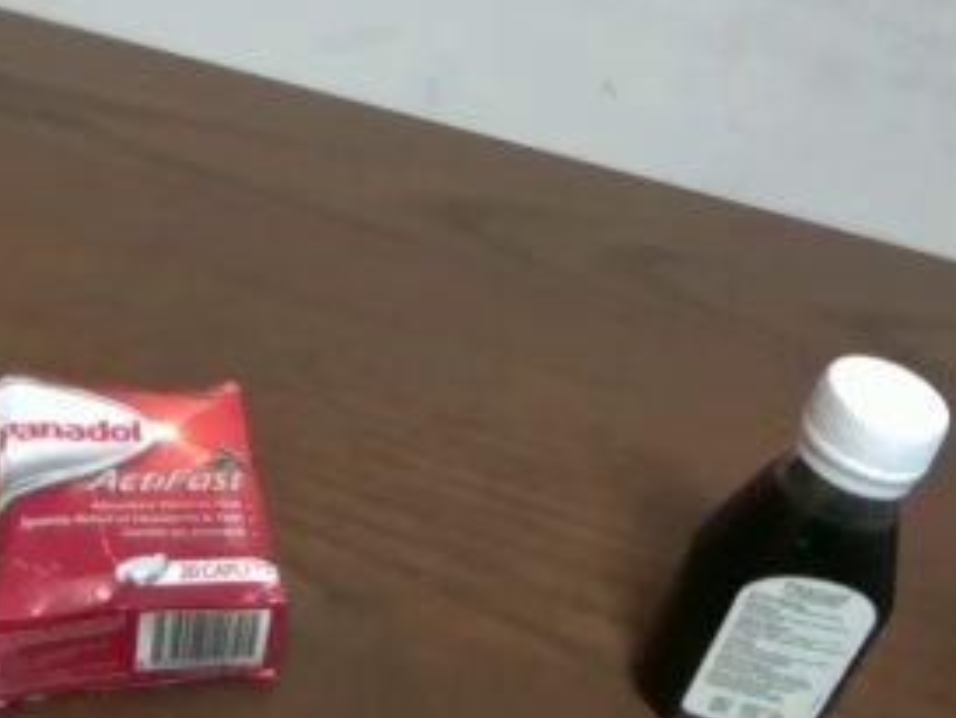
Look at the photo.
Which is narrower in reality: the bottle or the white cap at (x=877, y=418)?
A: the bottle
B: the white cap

B

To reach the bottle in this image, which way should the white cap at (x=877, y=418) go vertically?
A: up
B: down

B

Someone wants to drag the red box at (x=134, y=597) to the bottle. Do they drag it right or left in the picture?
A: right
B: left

A

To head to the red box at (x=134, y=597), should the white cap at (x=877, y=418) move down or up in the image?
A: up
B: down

B

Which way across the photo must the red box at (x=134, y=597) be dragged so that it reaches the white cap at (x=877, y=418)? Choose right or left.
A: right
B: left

A

